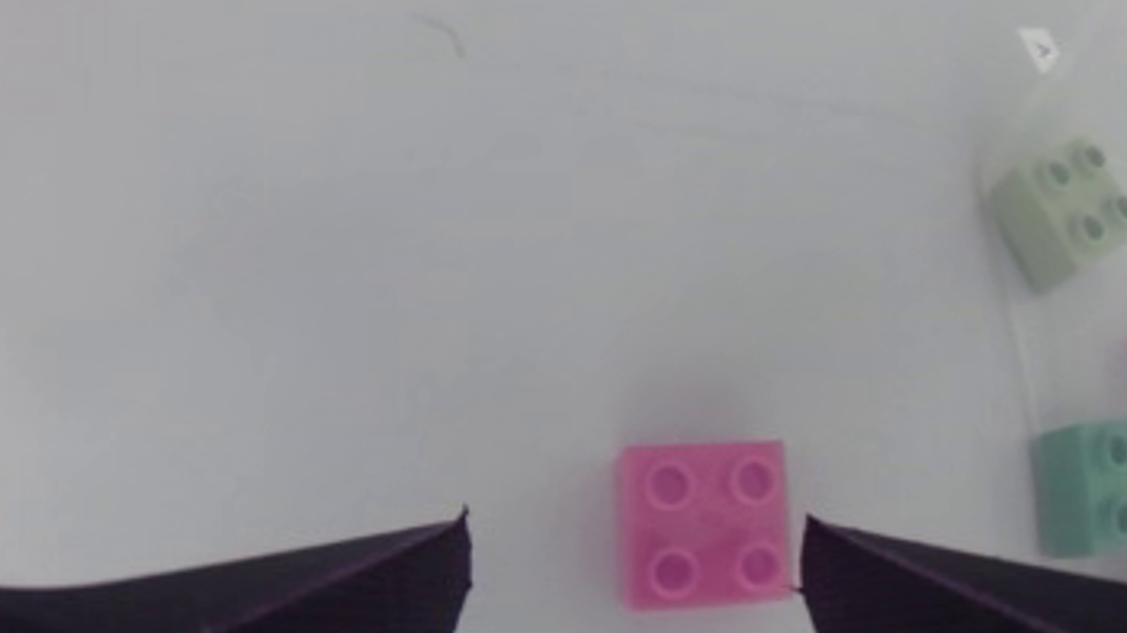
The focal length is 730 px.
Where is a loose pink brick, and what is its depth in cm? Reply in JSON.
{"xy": [707, 522], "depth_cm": 13.3}
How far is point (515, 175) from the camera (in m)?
0.167
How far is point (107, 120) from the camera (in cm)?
15.7
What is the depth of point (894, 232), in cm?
17.6
